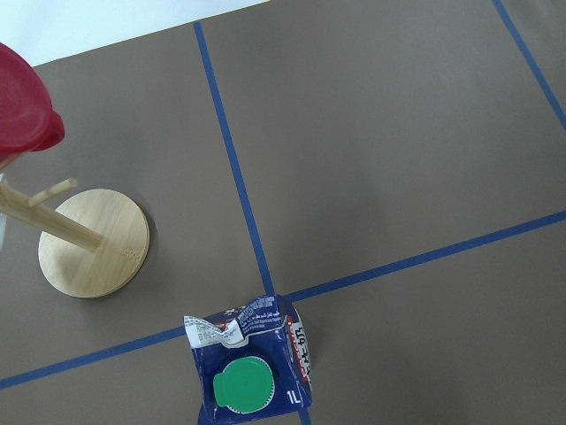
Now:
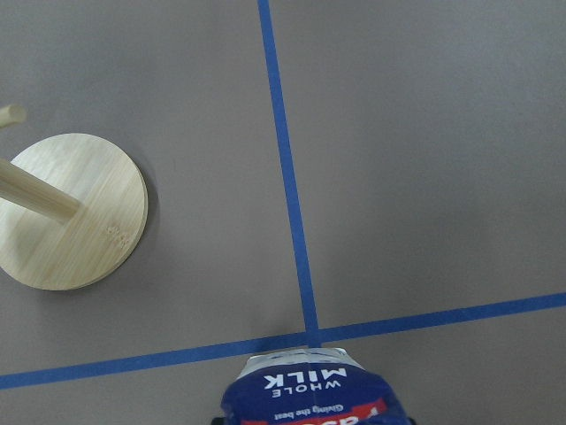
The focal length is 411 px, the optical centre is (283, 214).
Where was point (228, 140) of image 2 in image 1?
[199, 178]
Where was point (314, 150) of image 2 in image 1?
[259, 176]
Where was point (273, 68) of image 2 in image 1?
[224, 124]
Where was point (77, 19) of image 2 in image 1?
[83, 110]
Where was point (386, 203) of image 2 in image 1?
[312, 205]
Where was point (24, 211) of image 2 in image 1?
[65, 246]
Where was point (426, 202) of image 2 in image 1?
[339, 200]
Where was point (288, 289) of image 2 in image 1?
[252, 273]
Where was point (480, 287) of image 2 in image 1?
[382, 252]
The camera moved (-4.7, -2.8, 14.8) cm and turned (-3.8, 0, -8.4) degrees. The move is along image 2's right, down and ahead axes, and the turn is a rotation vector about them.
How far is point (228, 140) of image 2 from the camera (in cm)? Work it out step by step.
In image 1: (199, 178)
Lens distortion: small
With the camera's turn undone = (199, 178) rotated by (3.8, 0, 8.4) degrees = (206, 138)
Shift in x = 206 − 228 = -22 px
Pixels from centre = 206 − 283 = -77 px
Depth = (focal length × move right − pixels from centre × move ahead) ÷ shift = (411 × (-4.7) − (-77) × 14.8) ÷ (-22) = (-1931.7 − (-1139.6)) ÷ (-22) = -792.1 ÷ (-22) = 36.0 cm
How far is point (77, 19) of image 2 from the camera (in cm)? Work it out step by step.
In image 1: (83, 110)
Lens distortion: small
With the camera's turn undone = (83, 110) rotated by (3.8, 0, 8.4) degrees = (98, 52)
Shift in y = 52 − 19 = 33 px
Pixels from centre = 52 − 214 = -162 px
Depth = (focal length × move down − pixels from centre × move ahead) ÷ shift = (411 × (-2.8) − (-162) × 14.8) ÷ 33 = (-1150.8 − (-2397.6)) ÷ 33 = 1246.8 ÷ 33 = 37.8 cm
